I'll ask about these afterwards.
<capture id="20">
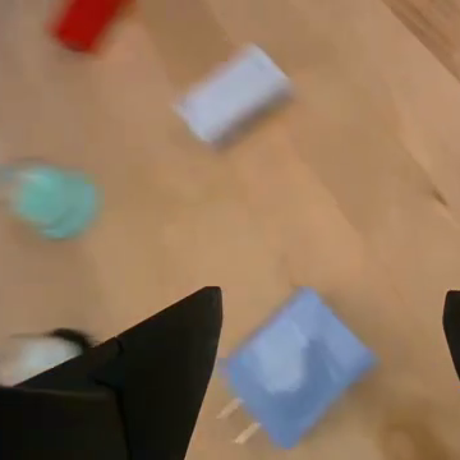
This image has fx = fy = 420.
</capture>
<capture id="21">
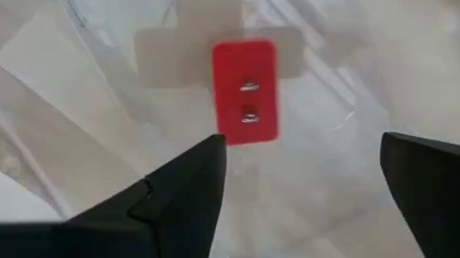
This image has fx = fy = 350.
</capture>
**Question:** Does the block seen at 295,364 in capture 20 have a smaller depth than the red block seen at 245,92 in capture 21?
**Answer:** no

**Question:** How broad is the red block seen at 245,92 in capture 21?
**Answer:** 2.7 centimetres

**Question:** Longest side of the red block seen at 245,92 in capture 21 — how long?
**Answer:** 4.6 centimetres

